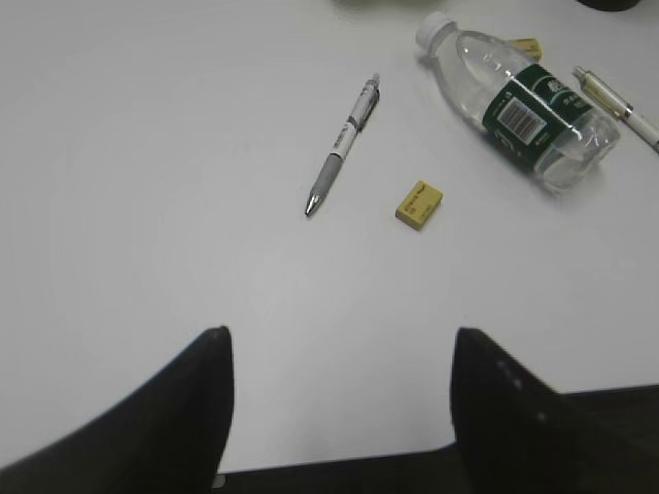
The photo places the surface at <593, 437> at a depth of 74 millimetres.
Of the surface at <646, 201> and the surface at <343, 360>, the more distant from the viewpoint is the surface at <646, 201>.
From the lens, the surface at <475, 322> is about 340 millimetres away.
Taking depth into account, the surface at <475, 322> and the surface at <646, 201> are 170 millimetres apart.
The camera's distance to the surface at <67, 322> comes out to 336 millimetres.
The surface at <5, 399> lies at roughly 314 millimetres from the camera.
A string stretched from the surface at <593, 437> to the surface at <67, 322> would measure 338 millimetres.
